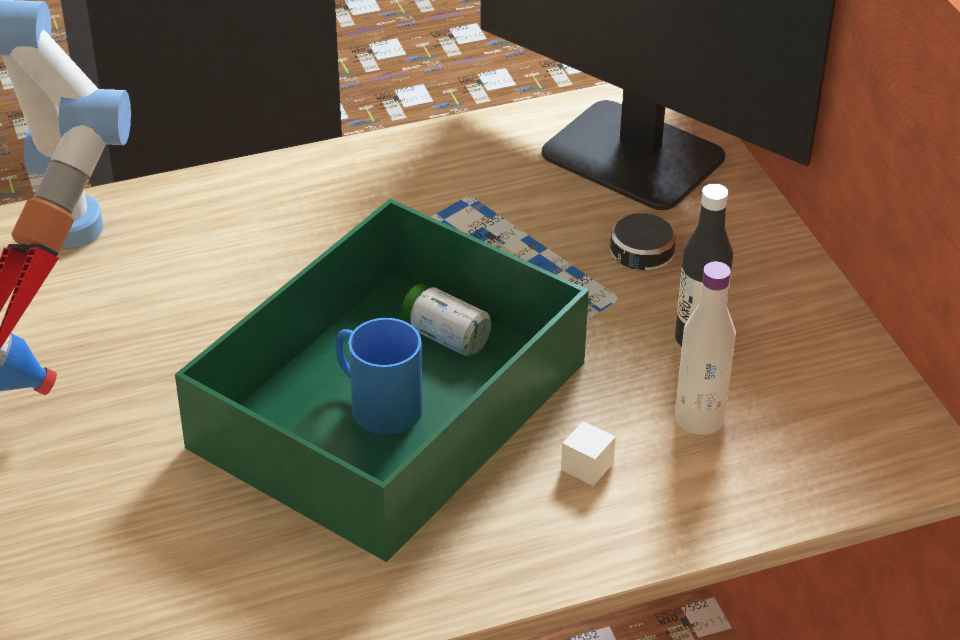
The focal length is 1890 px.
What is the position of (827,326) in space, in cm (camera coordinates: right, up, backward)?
(44.0, -0.8, -239.9)

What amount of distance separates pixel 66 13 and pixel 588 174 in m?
1.37

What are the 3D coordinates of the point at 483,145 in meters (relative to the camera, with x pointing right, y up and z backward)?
(0.005, 0.247, -2.679)

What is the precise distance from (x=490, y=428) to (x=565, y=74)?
7.550ft

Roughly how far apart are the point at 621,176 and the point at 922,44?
1.850 feet

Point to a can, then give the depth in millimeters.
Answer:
(643,242), 2466 millimeters

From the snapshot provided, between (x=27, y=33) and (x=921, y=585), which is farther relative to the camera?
(x=921, y=585)

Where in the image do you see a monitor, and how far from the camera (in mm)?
[681,64], 2509 mm

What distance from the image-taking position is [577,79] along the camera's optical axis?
4.36m

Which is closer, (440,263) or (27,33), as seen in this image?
(27,33)

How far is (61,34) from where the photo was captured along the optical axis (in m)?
4.48

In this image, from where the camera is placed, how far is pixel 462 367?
7.653ft

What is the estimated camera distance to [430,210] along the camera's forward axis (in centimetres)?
256.9

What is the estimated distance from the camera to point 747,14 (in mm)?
2395

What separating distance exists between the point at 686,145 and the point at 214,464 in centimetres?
86.1

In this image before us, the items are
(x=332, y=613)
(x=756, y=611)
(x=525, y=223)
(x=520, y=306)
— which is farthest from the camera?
(x=756, y=611)

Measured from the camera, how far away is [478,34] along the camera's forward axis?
4.50 m

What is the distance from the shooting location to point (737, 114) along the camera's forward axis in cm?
249.6

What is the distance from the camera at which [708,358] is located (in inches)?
85.49
